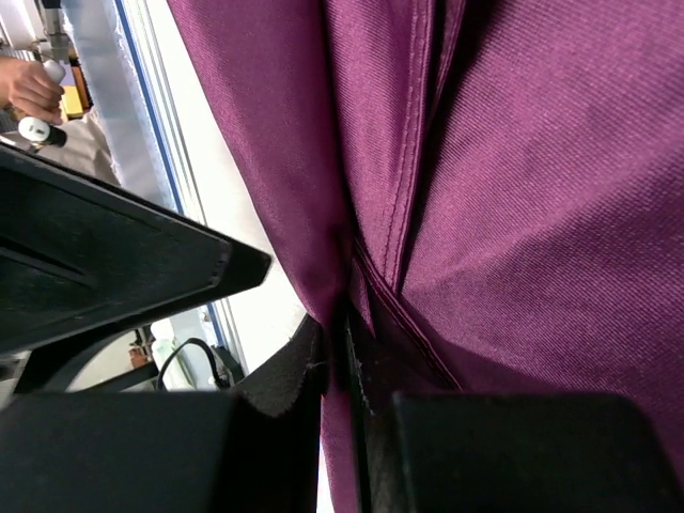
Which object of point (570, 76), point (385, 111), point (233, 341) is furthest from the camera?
point (233, 341)

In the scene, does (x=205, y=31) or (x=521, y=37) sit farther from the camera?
(x=205, y=31)

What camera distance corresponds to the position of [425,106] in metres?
0.09

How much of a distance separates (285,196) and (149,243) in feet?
0.13

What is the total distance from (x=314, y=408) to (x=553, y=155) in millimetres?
72

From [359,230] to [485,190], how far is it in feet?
0.17

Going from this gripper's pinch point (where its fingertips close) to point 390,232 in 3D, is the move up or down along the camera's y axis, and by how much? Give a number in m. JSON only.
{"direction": "up", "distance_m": 0.027}

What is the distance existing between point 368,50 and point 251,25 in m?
0.03

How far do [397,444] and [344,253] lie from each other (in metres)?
0.09

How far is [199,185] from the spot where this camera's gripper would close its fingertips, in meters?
0.19

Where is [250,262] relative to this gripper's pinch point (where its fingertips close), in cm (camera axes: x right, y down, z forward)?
(-3.2, -1.9, 0.9)

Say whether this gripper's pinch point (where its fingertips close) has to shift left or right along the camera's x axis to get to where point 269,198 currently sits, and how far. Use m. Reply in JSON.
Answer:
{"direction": "left", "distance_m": 0.019}

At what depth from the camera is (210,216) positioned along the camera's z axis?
294 mm

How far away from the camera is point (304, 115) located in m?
0.12

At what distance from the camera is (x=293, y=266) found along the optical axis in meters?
0.13

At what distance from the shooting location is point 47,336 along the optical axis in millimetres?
108

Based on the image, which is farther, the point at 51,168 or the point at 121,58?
the point at 121,58

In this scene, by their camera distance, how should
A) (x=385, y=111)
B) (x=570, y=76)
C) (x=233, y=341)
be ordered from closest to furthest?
(x=570, y=76)
(x=385, y=111)
(x=233, y=341)

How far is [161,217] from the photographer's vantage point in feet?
0.36

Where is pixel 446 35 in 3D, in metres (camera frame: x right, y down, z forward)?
(0.020, -0.041, 0.077)

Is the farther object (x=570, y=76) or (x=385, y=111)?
(x=385, y=111)

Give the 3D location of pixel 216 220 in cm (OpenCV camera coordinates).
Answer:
(-8.4, -2.5, 28.4)

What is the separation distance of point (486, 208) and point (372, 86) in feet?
0.13

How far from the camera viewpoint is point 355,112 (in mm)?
110

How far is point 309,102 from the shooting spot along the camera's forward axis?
0.12 m

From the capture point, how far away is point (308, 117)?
4.65 inches

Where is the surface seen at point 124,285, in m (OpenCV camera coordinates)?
(-0.057, 0.007, 0.110)
